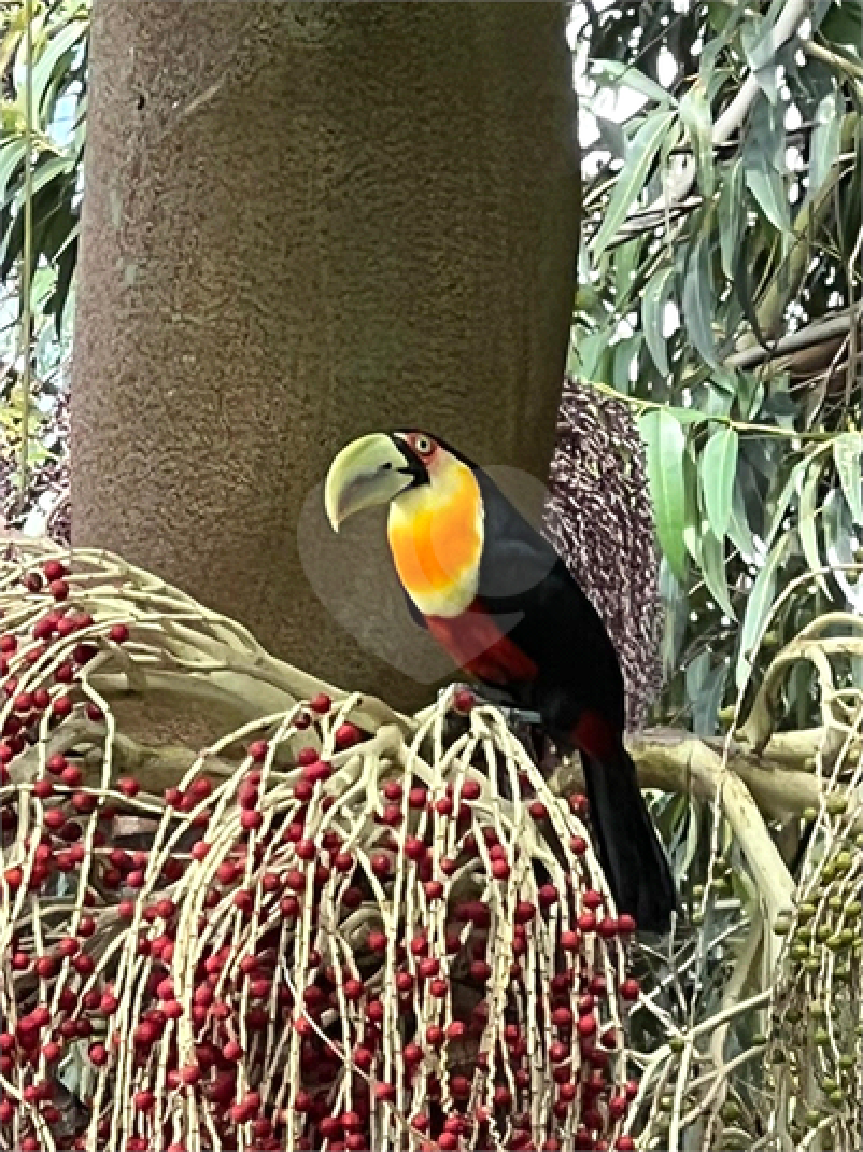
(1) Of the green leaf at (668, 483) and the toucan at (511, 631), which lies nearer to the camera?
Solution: The toucan.
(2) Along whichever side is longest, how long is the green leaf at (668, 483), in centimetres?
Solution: ~12.2 cm.
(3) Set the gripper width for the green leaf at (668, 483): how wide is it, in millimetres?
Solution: ~23 mm.
